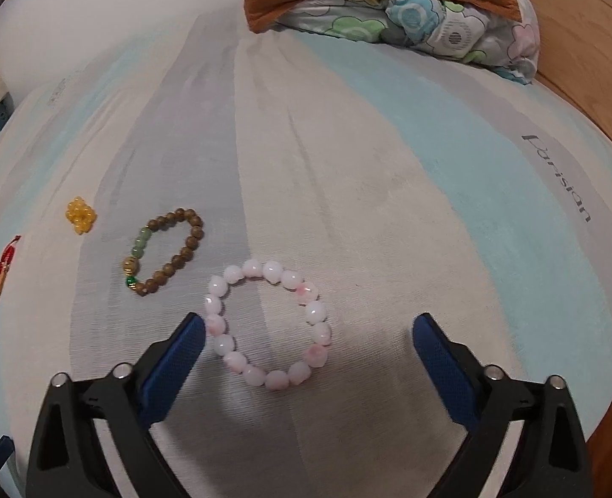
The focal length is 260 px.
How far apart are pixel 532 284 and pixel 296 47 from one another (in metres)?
0.538

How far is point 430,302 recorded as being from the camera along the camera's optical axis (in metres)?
0.139

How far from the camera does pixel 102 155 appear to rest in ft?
0.755

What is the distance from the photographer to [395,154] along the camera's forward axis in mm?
205

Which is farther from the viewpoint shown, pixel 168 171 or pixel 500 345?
pixel 168 171

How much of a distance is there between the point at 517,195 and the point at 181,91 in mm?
442

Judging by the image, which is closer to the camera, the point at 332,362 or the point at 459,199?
the point at 332,362

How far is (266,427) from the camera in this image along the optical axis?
0.357 feet

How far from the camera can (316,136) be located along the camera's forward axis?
0.218 m

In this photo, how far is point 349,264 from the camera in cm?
15.3

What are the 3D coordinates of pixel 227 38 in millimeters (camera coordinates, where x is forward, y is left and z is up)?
(471, 198, 516)

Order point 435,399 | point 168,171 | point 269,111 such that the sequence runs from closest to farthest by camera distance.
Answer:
point 435,399
point 168,171
point 269,111

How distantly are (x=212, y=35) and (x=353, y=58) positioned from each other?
42.7 centimetres

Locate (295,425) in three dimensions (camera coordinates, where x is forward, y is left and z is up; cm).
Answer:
(10.9, 0.6, -8.8)

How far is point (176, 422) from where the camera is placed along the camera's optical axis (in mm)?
107

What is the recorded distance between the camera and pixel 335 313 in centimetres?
13.8

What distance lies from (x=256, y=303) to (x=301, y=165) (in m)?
0.113

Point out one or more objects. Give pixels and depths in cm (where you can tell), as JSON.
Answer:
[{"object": "striped bedspread", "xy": [347, 172], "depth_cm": 19.3}, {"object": "pink bead bracelet", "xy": [305, 295]}]
